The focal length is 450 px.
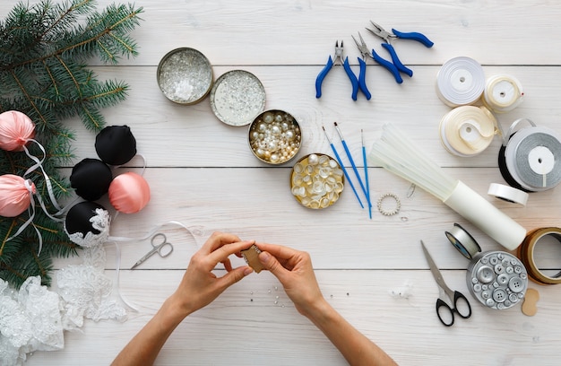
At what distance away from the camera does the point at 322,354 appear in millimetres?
1255

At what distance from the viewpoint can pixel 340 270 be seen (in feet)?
4.16

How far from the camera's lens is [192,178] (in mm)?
1284

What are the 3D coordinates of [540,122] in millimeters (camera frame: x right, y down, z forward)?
(741, -172, 1281)

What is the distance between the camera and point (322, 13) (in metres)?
1.28

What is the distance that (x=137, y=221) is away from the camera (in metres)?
1.28

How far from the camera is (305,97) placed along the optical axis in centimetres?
128

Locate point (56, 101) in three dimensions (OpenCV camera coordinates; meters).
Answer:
(-0.61, -0.22, 1.22)

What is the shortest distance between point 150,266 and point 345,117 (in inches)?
27.4

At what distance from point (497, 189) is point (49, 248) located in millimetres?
1229

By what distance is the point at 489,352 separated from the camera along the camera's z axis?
49.5 inches

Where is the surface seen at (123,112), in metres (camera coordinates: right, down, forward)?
(-0.45, -0.20, 1.29)

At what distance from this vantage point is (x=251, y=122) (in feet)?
4.03

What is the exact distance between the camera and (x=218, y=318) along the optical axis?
1269 mm

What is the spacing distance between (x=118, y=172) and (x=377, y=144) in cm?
74

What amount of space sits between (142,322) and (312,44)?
3.02 feet

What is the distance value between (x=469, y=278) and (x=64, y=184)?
1.13m

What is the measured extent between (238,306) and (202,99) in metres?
0.59
